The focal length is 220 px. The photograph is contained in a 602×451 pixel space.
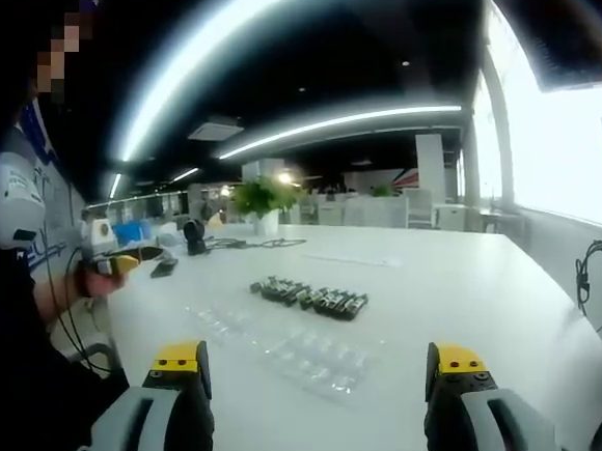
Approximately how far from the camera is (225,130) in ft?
13.036

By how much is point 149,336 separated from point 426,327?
420 millimetres

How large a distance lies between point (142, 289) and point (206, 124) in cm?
401.2

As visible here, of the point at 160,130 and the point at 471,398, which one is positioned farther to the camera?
the point at 160,130

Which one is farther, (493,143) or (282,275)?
(493,143)

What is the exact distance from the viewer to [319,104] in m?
3.564

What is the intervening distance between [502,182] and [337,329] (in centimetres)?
276.3

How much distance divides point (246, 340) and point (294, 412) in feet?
0.457

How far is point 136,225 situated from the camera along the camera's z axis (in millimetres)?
1345

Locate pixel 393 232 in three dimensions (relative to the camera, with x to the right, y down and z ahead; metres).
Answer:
(0.432, 0.031, 0.961)

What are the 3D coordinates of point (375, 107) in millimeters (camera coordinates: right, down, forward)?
(1318, -2249, 3517)

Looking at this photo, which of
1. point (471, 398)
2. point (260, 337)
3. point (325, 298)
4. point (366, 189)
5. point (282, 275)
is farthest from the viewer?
point (366, 189)

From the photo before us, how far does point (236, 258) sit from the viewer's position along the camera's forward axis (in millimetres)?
719

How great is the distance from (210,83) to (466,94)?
419.6cm

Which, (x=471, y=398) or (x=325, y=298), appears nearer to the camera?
(x=471, y=398)

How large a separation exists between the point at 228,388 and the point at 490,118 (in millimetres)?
3631

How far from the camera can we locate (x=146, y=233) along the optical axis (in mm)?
1400

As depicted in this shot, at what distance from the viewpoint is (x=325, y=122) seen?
4.067 m

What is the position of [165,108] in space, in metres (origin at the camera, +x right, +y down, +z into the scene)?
(-2.368, -2.027, 2.843)

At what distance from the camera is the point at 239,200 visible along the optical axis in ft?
3.656

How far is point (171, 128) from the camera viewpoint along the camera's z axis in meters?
3.575

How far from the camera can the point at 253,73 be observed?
2532mm

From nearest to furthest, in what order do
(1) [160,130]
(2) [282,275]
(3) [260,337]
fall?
1. (3) [260,337]
2. (2) [282,275]
3. (1) [160,130]
